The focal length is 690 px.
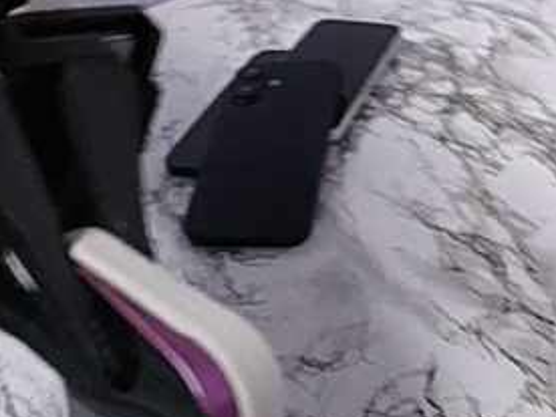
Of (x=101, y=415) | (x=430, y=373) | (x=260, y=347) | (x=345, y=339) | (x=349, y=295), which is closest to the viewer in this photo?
(x=260, y=347)

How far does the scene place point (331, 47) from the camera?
0.487 metres

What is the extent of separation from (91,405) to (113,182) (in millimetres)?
53

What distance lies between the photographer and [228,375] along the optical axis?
0.121m

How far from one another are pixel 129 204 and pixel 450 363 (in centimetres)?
17.6

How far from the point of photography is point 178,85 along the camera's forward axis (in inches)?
20.82

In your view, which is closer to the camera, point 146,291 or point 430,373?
point 146,291

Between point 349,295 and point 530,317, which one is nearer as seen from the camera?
point 530,317

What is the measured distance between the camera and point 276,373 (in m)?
0.125

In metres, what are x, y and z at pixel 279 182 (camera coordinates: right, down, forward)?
(0.001, -0.014, 0.380)

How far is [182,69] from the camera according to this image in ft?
1.805

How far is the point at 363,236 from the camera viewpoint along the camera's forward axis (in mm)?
355

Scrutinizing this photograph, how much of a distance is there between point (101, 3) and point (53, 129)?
0.581 metres

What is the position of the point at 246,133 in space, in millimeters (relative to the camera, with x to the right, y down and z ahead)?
(-18, -44, 411)

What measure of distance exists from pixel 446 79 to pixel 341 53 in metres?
0.075

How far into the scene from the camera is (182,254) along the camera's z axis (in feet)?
1.212

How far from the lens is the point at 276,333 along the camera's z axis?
314 mm

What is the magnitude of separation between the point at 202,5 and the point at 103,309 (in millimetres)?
558

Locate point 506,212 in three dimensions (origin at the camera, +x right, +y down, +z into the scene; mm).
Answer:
(119, 0, 351)

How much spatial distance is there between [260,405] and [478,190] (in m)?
0.277

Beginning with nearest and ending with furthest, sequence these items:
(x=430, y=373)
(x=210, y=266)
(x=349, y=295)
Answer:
(x=430, y=373) < (x=349, y=295) < (x=210, y=266)

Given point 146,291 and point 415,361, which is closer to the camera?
point 146,291

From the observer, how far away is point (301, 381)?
29.0 centimetres
